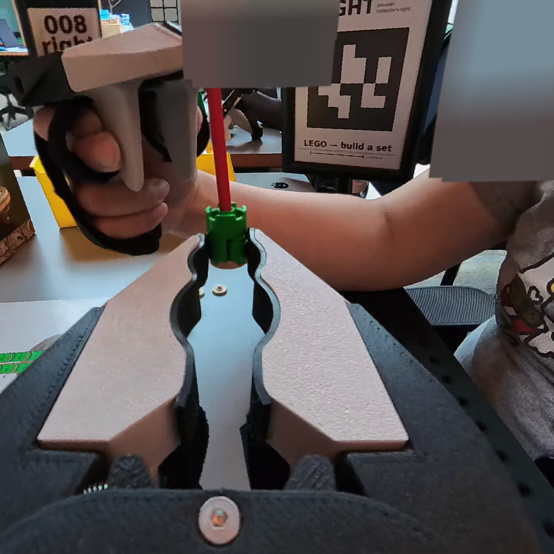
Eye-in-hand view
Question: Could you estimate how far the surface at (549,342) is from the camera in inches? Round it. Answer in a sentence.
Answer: It's 13 in away.

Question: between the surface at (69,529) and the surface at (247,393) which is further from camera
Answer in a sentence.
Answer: The surface at (247,393) is deeper.

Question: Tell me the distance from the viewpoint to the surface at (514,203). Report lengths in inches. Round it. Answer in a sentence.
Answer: The depth is 14 in.

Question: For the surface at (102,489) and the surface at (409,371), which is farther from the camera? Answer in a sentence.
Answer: The surface at (409,371) is deeper.

